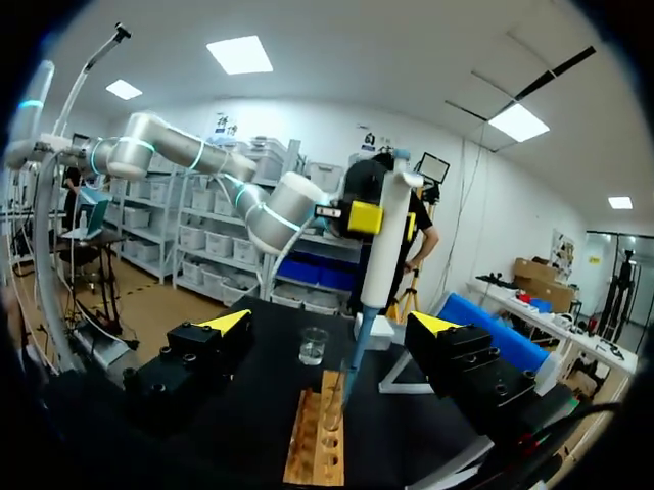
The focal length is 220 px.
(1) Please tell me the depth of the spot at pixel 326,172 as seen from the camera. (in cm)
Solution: ~183.9 cm.
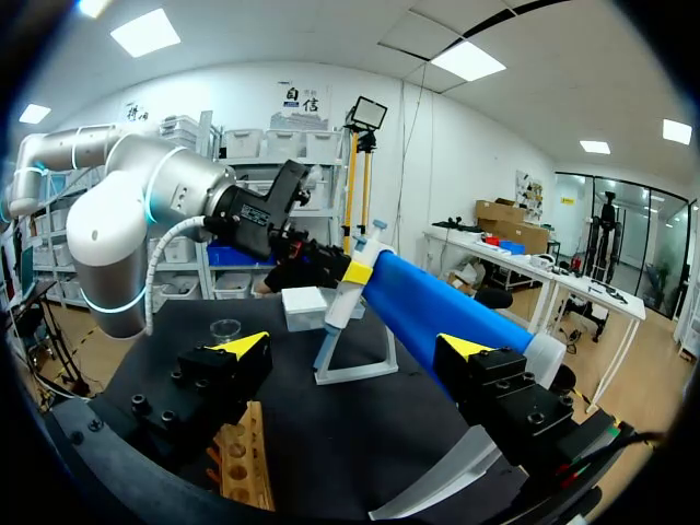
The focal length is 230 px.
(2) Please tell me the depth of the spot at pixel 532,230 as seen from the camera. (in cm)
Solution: ~236.6 cm.
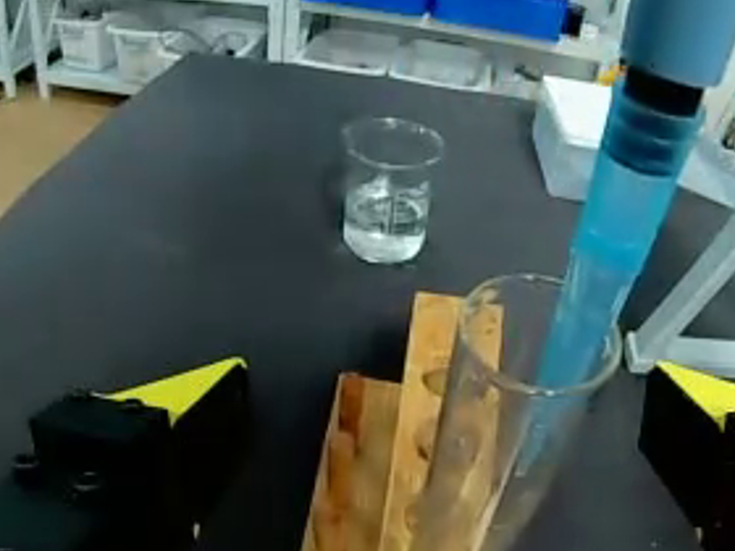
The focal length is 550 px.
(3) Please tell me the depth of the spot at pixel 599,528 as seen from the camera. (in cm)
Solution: ~24.3 cm.
